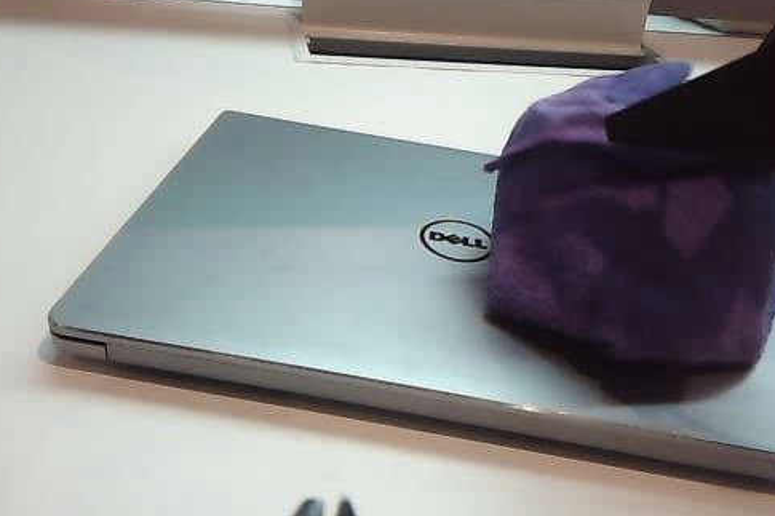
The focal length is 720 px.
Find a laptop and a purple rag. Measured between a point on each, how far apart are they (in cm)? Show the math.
Laptop: pixel (306, 259), depth ≈ 34.4 cm
Purple rag: pixel (635, 251), depth ≈ 29.5 cm
Offset across the image ≈ 14.0 cm
Depth offset = 34.4 − 29.5 = 4.9 cm
Distance = √(offset across the image² + depth offset²) = √(14.0² + 4.9²) = 14.8 cm
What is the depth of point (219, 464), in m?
0.266
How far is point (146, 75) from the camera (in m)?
0.552
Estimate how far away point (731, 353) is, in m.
0.310
